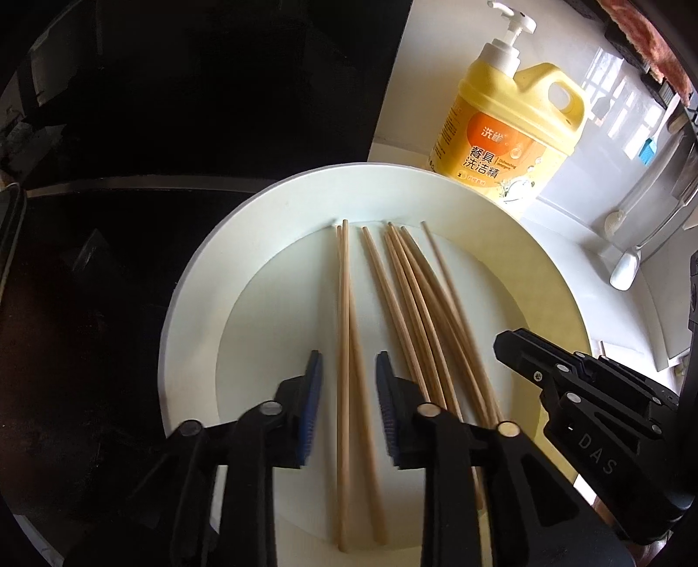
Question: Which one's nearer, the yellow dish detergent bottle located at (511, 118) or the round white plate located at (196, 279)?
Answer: The round white plate is closer to the camera.

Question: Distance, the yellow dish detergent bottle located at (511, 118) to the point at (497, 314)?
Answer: Straight line: 176 millimeters.

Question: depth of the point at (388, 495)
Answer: The camera is 131 millimeters from the point at (388, 495).

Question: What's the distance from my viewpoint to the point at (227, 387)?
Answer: Maybe 147 millimeters.

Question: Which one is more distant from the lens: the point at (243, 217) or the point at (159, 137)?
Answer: The more distant is the point at (159, 137).

